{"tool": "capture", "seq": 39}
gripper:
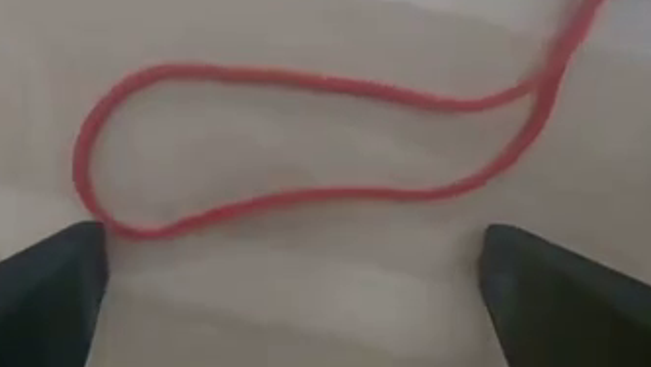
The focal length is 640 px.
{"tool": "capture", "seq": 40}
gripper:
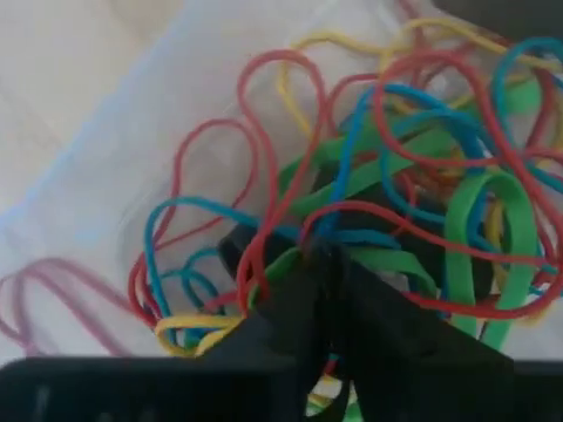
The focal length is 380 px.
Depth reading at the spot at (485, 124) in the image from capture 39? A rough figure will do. It's roughly 11 cm from the lens.
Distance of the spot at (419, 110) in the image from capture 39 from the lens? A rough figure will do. Roughly 10 cm from the viewpoint.
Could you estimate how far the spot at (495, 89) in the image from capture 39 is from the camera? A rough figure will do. 11 cm, roughly.
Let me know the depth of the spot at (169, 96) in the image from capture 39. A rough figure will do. Roughly 10 cm.
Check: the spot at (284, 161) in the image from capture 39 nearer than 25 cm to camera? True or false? true
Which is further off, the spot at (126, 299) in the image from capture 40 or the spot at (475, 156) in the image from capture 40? the spot at (126, 299) in the image from capture 40
